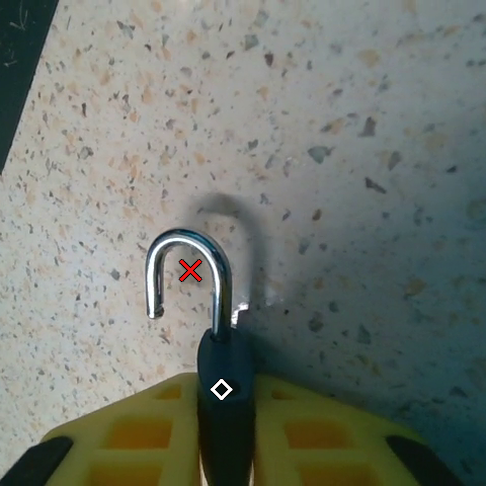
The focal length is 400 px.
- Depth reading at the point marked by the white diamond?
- The depth is 7.8 cm.
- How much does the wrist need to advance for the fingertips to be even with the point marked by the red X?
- 1.9 cm from the fingertips.
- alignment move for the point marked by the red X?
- Just 0.9 cm to the left and 2.3 cm up.
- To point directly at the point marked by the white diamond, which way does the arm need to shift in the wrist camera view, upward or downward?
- Up from the camera's view.
